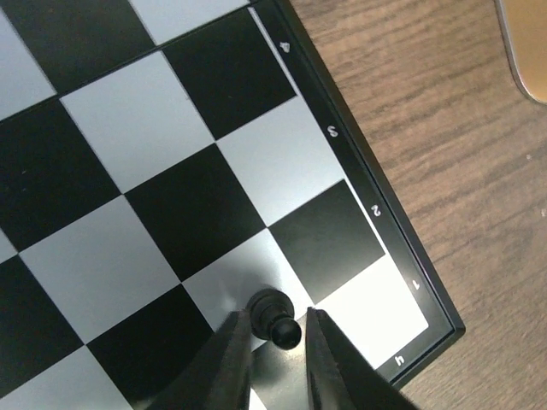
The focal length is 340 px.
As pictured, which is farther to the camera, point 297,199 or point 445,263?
point 445,263

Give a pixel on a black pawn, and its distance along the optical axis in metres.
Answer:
(275, 314), 0.099 metres

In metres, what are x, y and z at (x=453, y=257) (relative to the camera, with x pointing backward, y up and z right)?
(-0.145, -0.022, 0.077)

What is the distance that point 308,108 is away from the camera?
112 millimetres

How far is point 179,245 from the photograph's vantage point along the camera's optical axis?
0.334ft

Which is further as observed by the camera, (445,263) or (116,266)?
(445,263)

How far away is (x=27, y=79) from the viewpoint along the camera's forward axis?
92 mm

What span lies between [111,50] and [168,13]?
0.021 metres

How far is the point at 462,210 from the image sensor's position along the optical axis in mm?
146

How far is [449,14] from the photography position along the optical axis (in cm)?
14.3

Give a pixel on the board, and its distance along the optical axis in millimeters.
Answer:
[171,205], 101 millimeters

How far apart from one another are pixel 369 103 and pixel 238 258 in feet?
0.268

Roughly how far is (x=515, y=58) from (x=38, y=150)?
18.9cm

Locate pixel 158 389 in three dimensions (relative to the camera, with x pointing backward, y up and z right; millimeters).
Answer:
(-100, -55, -36)

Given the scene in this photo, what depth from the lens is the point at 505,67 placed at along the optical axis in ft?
0.494

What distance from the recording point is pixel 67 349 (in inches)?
3.72

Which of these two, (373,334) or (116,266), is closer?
(116,266)

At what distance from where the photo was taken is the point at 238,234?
106 mm

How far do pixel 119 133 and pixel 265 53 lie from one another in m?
0.052
